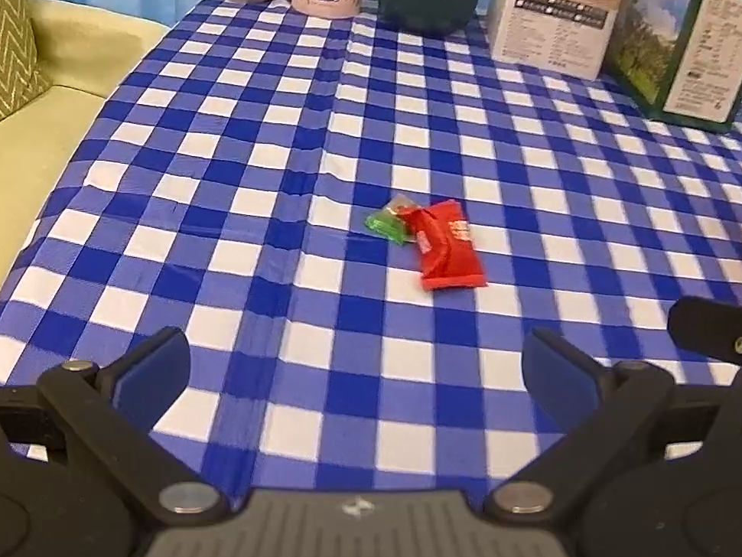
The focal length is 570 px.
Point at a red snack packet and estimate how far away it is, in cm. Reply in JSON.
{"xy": [442, 231], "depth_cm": 34.9}
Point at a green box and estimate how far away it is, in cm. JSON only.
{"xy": [698, 13], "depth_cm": 49.0}
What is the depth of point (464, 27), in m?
0.705
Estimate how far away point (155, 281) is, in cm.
31.6
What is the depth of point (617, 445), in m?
0.067
